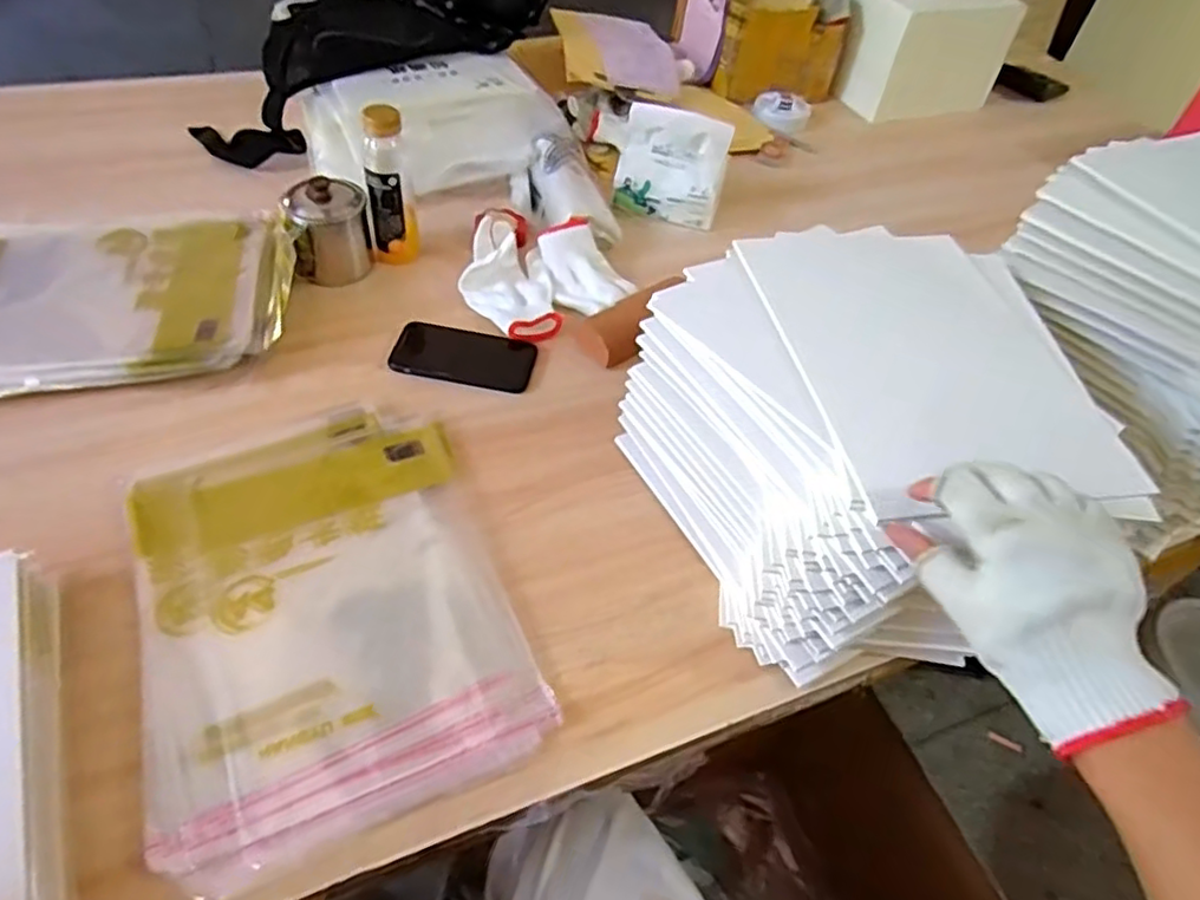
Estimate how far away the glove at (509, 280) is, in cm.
86.7
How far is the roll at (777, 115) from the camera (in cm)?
120.5
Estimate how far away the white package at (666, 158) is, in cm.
96.6
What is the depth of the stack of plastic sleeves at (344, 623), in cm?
58.8
